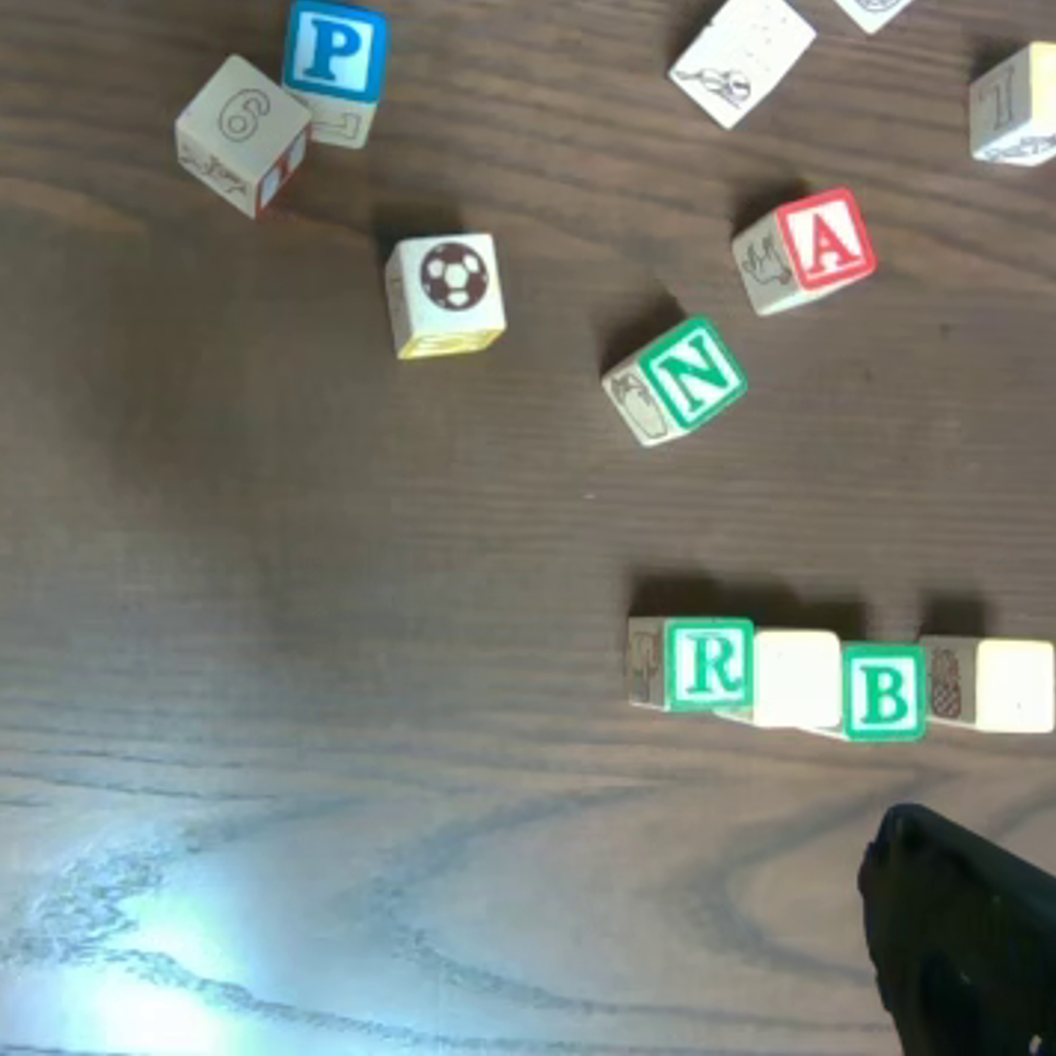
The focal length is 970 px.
(1) If the camera were centred on the cube @ (244,132) and should pan to centre the wooden block @ (671,387), which pan direction would be an error, right or left?
Solution: left
(2) To slide the wooden block @ (671,387) until it touches the cube @ (244,132), which way, right or left, must the wooden block @ (671,387) be pushed as seen in the image?
Solution: left
